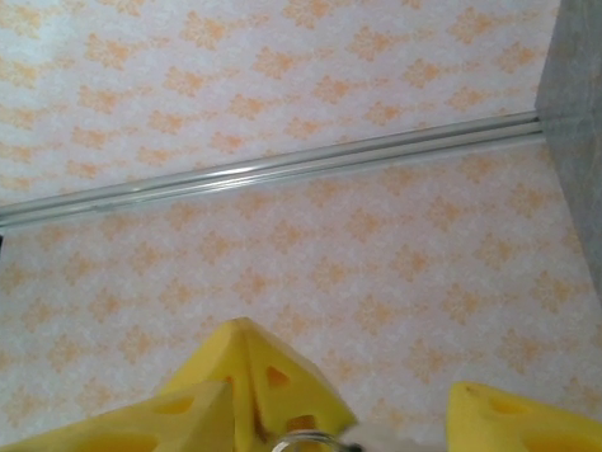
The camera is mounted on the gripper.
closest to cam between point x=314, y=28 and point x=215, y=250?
point x=314, y=28
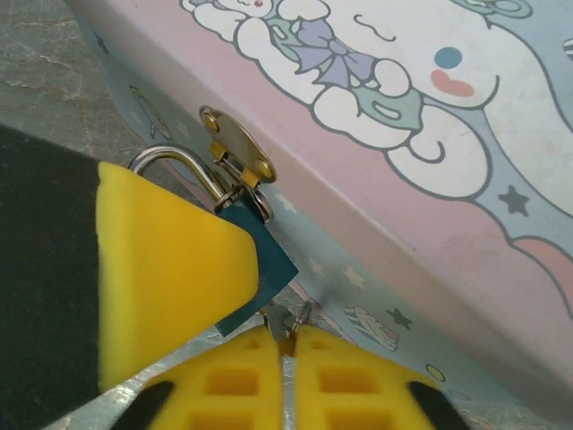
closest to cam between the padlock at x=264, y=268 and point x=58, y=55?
the padlock at x=264, y=268
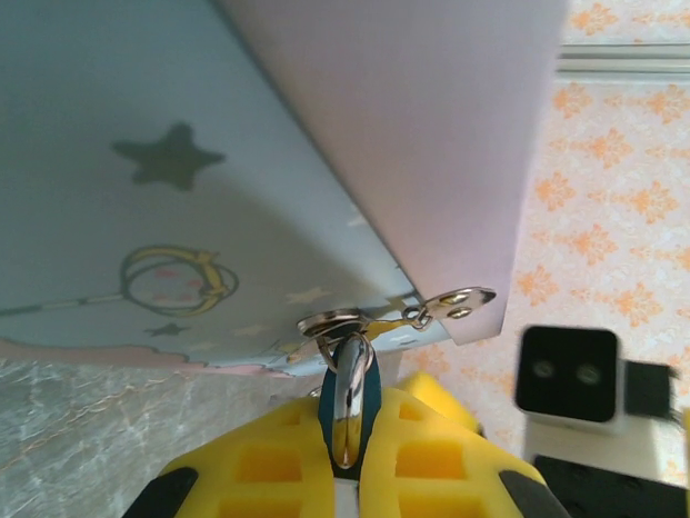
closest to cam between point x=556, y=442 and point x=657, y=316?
point x=556, y=442
